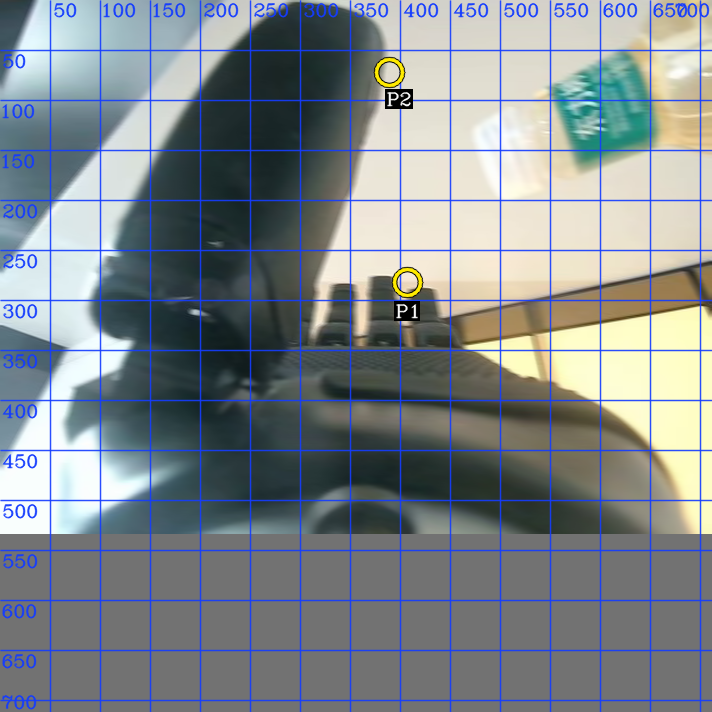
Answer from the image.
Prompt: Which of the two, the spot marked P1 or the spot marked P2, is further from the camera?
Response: the spot marked P1

